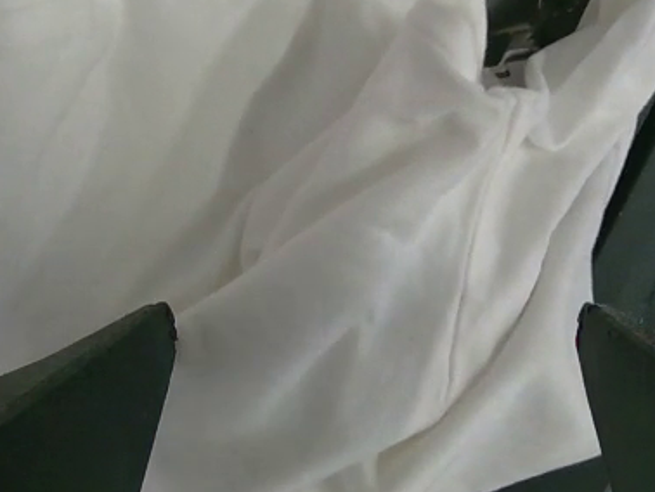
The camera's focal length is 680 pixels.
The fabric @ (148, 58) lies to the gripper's left.
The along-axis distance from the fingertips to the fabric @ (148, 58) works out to 64mm.
